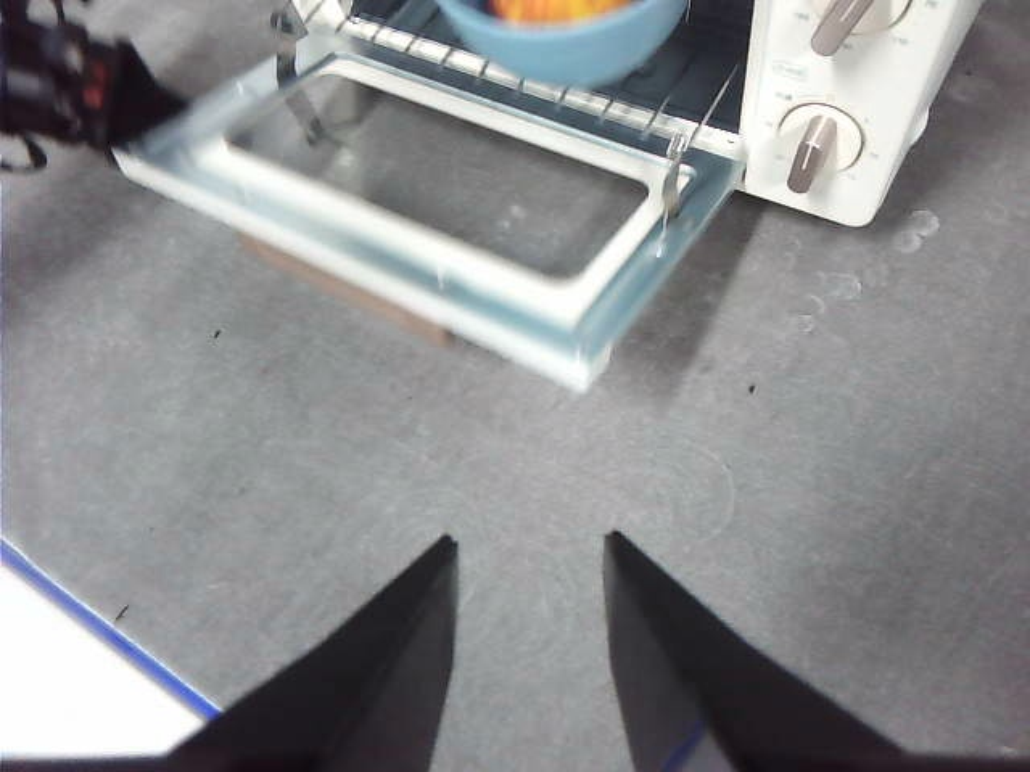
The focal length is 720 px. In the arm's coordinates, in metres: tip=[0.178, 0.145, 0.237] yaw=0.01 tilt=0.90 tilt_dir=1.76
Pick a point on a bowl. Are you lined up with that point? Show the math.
Bowl: at (596, 52)
Spot straight below the gripper: (637, 699)
Error right in the image ≈ 0.011 m (measured parallel to the ground, though from here the point appears left of the landing spot)
Error up in the image ≈ 0.219 m
Image right, in the arm's axes = (cos(yaw), sin(yaw)) = (cos(0.01), sin(0.01)) = (1.000, 0.010)
Image up, in the arm's axes = (-sin(yaw), cos(yaw)) = (-0.010, 1.000)
Move = error right × image right + error up × image up = 0.011 × (1.000, 0.010) + 0.219 × (-0.010, 1.000) = (0.009, 0.219) m
New position = tip + move = (0.178, 0.145) + (0.009, 0.219) = (0.187, 0.364) m
Length of the move = √(0.009² + 0.219²) = 0.219 m
Lined up (within 0.02 m)? 0.219 ≥ 0.02, so no
